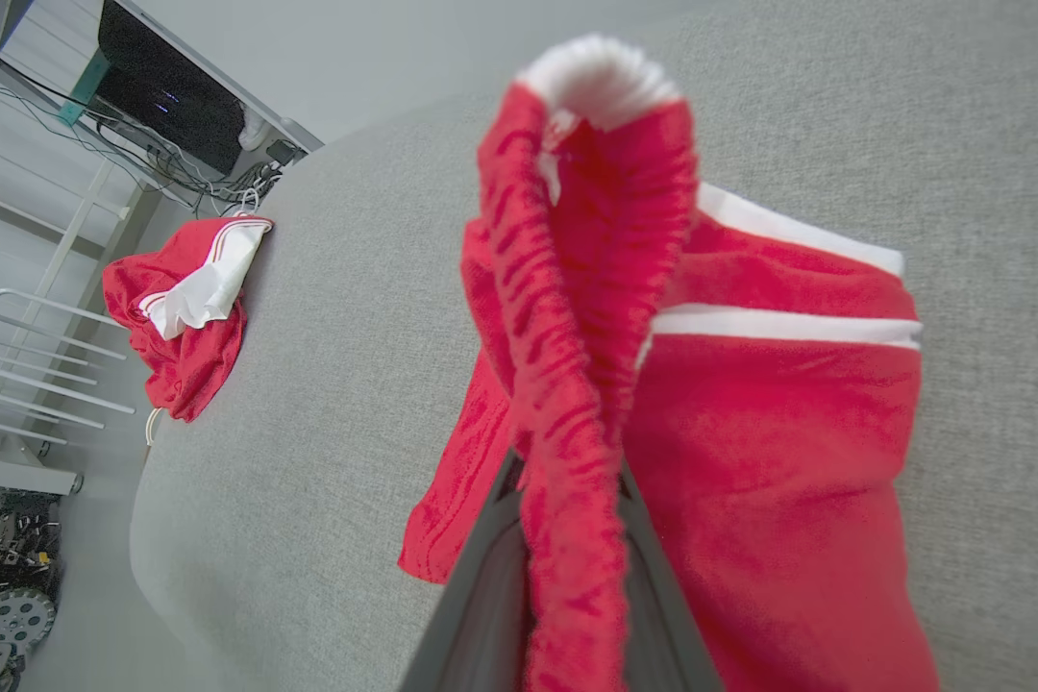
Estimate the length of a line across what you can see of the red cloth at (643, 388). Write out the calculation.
True size ~ 17.1 cm
Edge pixels: (469, 387), (917, 390)
Apparent size = sqrt((917 - 469)**2 + (390 - 387)**2) = 448 px
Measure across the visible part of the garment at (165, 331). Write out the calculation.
True size ~ 18.5 cm
Edge pixels: (149, 397), (194, 221)
Apparent size = sqrt((194 - 149)**2 + (397 - 221)**2) = 182 px
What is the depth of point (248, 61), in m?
0.84
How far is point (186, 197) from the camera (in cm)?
190.5
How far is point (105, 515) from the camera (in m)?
1.56
